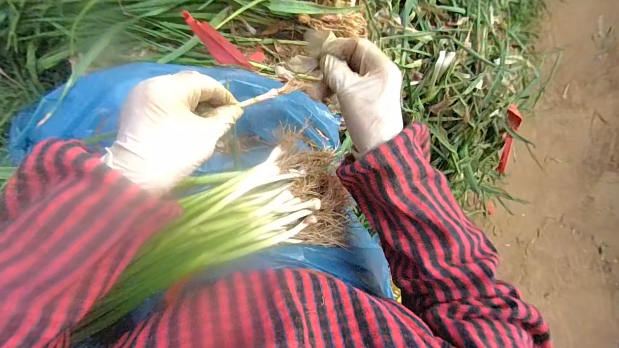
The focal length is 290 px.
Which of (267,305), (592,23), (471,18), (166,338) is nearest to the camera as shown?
(166,338)

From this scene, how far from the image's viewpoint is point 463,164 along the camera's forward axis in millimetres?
670

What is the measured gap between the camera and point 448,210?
11.59 inches

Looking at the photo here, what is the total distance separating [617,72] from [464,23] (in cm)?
86.4

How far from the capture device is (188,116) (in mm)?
219

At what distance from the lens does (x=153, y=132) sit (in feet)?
0.68

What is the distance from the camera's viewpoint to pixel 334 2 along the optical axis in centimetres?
42.9

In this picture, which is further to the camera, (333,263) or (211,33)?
(333,263)

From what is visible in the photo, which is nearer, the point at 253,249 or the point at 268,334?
the point at 268,334

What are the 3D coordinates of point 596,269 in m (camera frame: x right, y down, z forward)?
(1.016, 0.337, 1.036)

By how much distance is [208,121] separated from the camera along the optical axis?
23.2 centimetres

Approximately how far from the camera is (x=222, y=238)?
0.33 meters

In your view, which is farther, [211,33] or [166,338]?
[211,33]

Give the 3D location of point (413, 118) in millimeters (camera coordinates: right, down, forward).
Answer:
(205, -110, 578)

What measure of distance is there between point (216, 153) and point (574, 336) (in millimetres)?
1392

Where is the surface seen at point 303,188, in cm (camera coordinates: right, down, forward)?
(-0.7, 1.8, 35.0)

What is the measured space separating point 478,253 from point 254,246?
0.792 feet

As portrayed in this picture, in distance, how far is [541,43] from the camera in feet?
3.14

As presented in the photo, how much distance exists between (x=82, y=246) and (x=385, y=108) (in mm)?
253

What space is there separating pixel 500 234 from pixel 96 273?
108.2cm

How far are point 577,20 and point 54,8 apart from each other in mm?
1381

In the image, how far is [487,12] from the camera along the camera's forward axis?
588mm

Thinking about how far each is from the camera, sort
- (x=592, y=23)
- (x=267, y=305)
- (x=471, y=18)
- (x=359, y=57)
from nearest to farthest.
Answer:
(x=267, y=305) < (x=359, y=57) < (x=471, y=18) < (x=592, y=23)
